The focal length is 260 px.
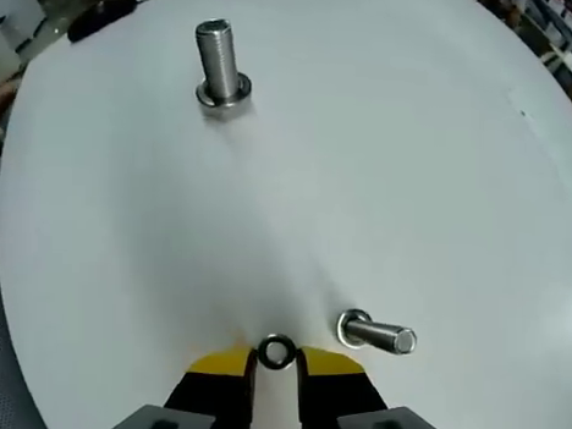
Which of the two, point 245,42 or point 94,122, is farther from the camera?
point 245,42

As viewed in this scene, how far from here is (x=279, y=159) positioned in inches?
5.95

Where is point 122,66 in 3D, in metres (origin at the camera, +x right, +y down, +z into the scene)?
(-0.150, -0.147, 0.181)

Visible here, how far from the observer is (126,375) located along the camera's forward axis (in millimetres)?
102

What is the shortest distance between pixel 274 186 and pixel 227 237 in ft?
0.127

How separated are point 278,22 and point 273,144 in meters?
0.162

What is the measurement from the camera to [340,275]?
131mm

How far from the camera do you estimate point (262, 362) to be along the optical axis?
112 mm

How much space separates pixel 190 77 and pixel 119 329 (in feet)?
0.605

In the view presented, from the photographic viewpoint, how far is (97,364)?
0.101 m

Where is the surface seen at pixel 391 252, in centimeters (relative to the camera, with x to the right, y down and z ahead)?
(6.0, 2.0, 13.7)

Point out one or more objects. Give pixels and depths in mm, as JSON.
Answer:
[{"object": "table", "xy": [407, 163], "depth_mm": 158}, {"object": "washer", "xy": [276, 352], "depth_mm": 115}]

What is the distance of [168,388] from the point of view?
103 mm

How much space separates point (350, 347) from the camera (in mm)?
118

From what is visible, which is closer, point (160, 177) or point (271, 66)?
point (160, 177)

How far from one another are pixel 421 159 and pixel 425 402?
0.521 ft

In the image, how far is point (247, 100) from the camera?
164mm
